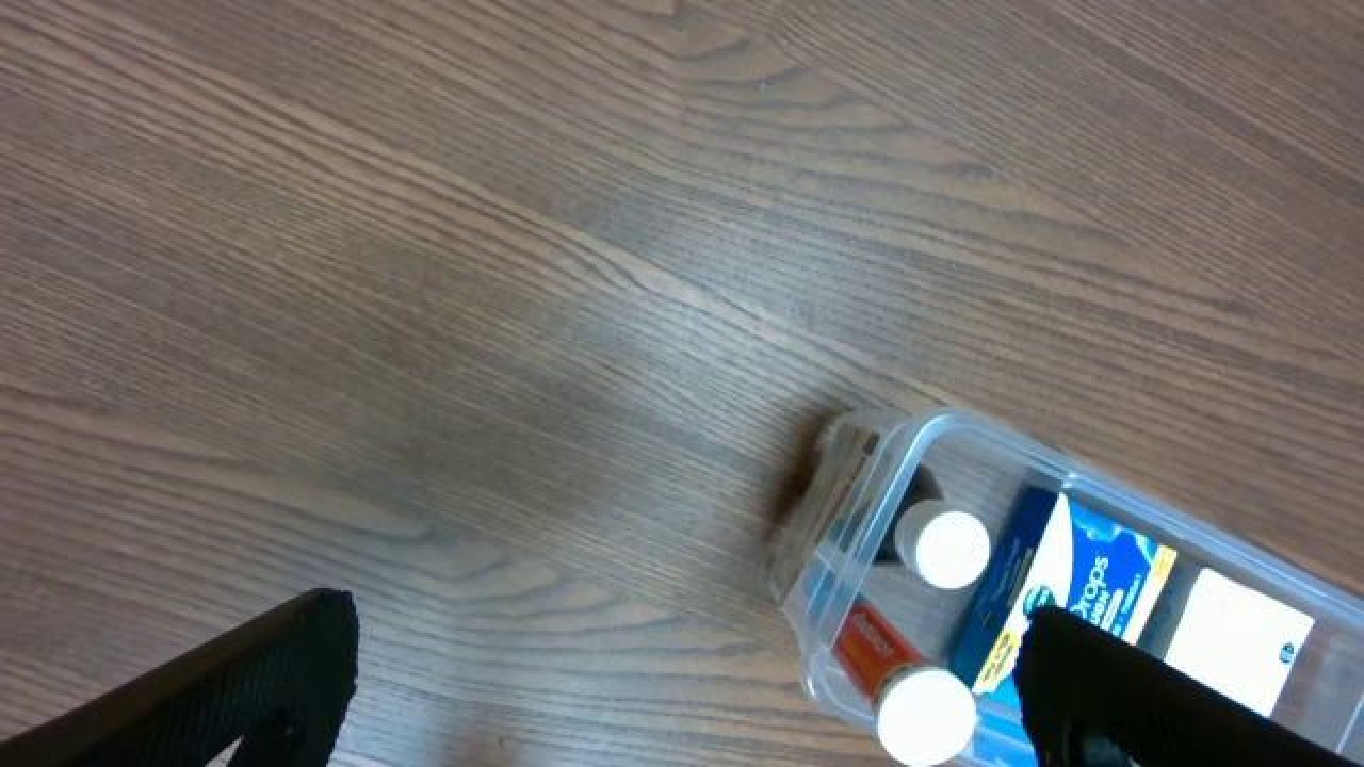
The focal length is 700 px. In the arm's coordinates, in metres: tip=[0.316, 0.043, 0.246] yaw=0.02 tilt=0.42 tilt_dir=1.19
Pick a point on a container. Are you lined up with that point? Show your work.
Container: pixel (832, 572)
Where the gripper would land: (592, 418)
Error right in the picture ≈ 0.098 m
Error up in the picture ≈ -0.057 m
Picture right, in the arm's axes = (cos(yaw), sin(yaw)) = (cos(0.02), sin(0.02)) = (1.000, 0.020)
Picture up, in the arm's axes = (-sin(yaw), cos(yaw)) = (-0.020, 1.000)
Move = error right × picture right + error up × picture up = 0.098 × (1.000, 0.020) + (-0.057) × (-0.020, 1.000) = (0.099, -0.055) m
New position = tip + move = (0.316, 0.043) + (0.099, -0.055) = (0.415, -0.012) m
Distance to move = √(0.099² + (-0.055)²) = 0.113 m
Lined up (within 0.02 m)? 0.113 ≥ 0.02, so no
